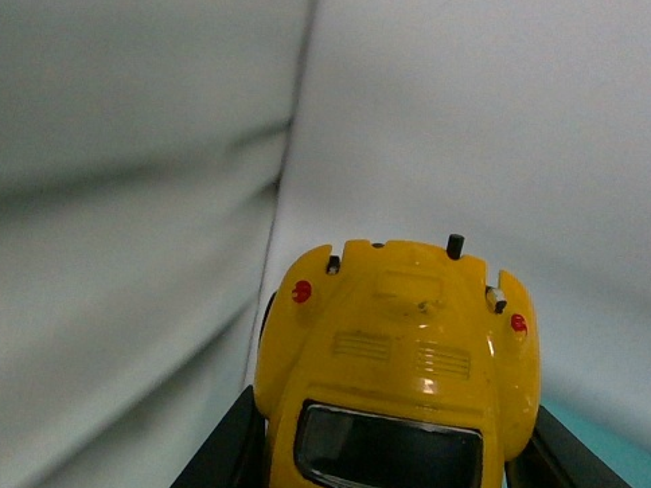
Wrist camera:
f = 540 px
Looking at this photo, what's the depth of the yellow beetle toy near (394,394)? Reply in plain English.
Maybe 0.070 m.

Looking at this photo, what's the depth of the spot at (327,455)? Reply in plain English.
Maybe 0.068 m.

Looking at this photo, what's the depth of the spot at (359,12)? Reply in plain English.
Maybe 0.284 m.

Looking at this photo, what's the depth of the spot at (207,340)? Reply in plain English.
Maybe 0.300 m.

